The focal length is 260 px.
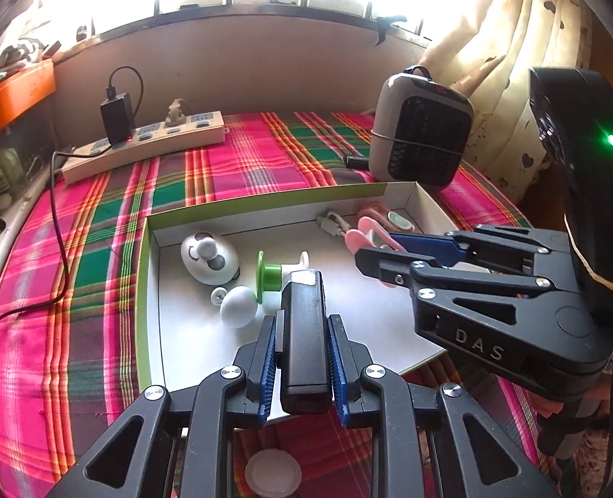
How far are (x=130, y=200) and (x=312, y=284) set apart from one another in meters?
0.227

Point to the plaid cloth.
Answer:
(53, 349)

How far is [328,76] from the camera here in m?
0.431

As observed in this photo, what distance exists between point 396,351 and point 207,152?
30.0cm

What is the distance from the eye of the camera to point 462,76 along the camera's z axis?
0.378 meters

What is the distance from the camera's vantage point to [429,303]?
85 millimetres

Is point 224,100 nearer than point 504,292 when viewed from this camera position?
No

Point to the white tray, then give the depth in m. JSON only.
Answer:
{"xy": [185, 349], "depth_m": 0.133}

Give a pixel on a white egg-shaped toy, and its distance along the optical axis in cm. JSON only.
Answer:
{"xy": [208, 258], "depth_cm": 15.6}

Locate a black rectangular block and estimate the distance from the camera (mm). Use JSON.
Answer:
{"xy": [304, 337], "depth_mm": 99}

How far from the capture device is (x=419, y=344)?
0.155 metres

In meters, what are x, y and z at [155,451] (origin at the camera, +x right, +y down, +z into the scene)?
(-0.039, 0.052, 0.041)

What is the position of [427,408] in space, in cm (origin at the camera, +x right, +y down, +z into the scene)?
(3.8, 4.9, 6.1)

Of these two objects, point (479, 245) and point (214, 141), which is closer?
point (479, 245)

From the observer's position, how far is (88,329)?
0.415ft

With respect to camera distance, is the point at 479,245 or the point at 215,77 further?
the point at 215,77

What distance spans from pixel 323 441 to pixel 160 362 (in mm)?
104

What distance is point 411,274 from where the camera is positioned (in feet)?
0.373

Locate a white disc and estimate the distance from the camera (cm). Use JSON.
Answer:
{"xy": [274, 473], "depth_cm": 8.3}

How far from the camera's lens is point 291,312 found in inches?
4.21

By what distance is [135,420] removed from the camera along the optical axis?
0.049 meters

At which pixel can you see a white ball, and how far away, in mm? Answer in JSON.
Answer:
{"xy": [239, 306], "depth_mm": 137}

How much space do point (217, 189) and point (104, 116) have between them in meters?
0.211
